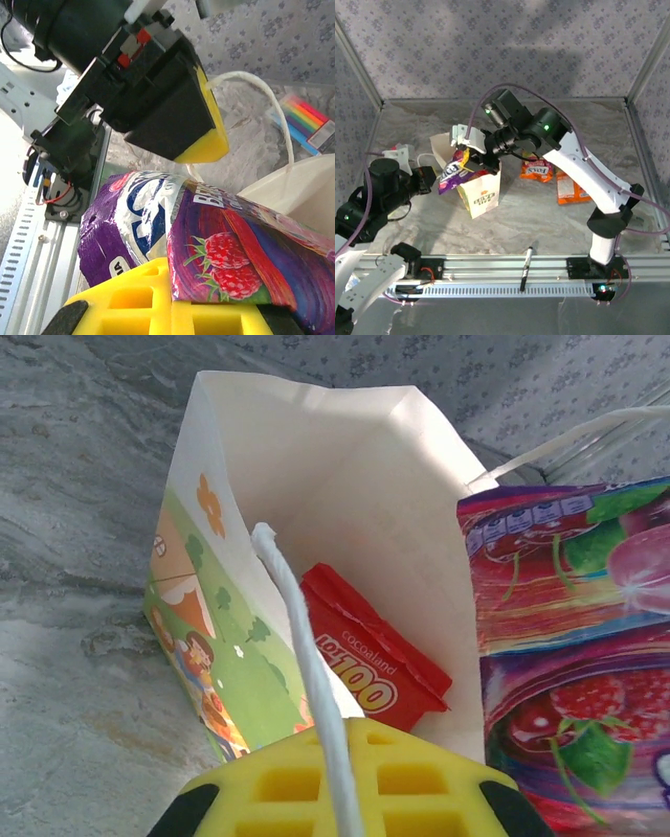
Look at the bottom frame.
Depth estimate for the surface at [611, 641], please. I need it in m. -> Roughly 0.114 m from the viewpoint.
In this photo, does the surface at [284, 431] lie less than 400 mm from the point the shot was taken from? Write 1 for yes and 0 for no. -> 1
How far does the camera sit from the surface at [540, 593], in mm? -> 129 mm from the camera.
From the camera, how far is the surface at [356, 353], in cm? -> About 62.6 cm from the camera.
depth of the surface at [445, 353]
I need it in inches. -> Its depth is about 25.3 in.
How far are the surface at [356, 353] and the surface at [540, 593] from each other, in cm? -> About 61.6 cm.
